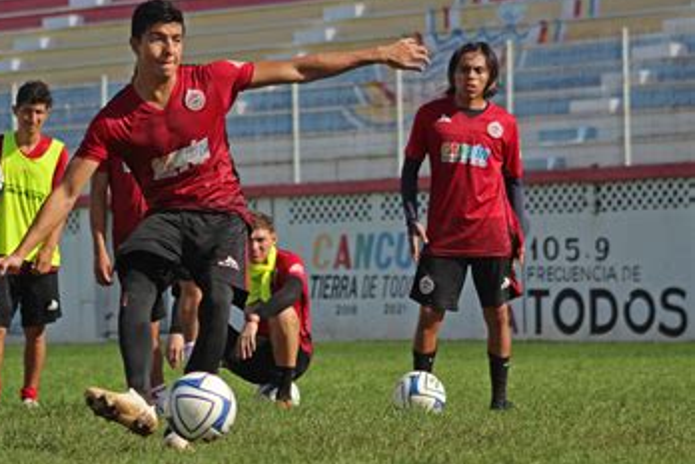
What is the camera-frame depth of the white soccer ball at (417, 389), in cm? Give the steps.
Edges: (394, 394), (446, 394)
True span across the view: about 26.9 cm
Apparent span = 446 - 394 = 52 px
Focal length: about 2070 px
Depth = focal length * true span / apparent span = 2070 * 26.9 / 52 = 1070.8 cm
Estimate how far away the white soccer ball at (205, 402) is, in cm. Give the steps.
Edges: (164, 406), (238, 406)
True span across the view: about 28.1 cm
Apparent span = 238 - 164 = 74 px
Depth = focal length * true span / apparent span = 2070 * 28.1 / 74 = 786.0 cm
